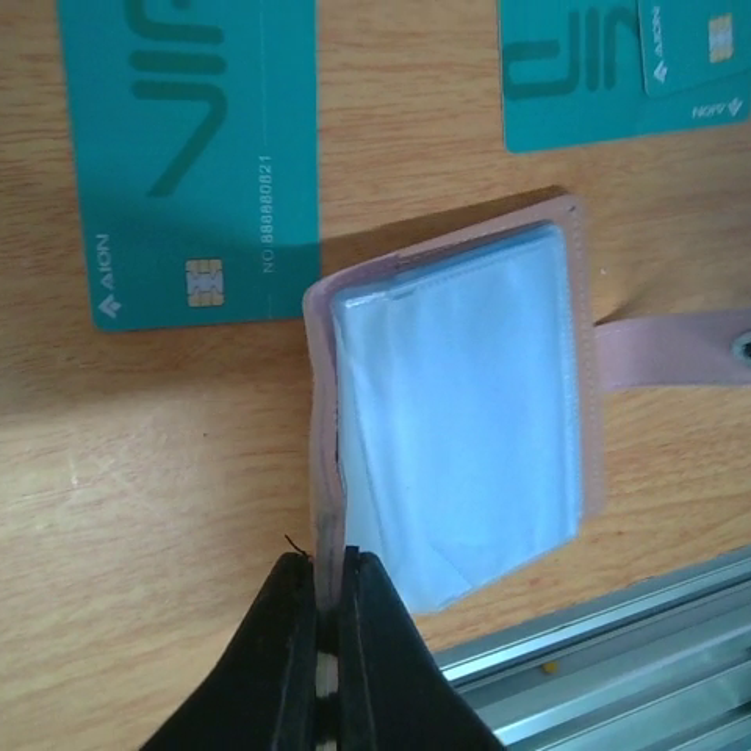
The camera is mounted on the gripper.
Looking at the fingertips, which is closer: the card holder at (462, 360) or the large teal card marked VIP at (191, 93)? card holder
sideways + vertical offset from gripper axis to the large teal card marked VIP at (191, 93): left by 1.2 inches / up by 2.7 inches
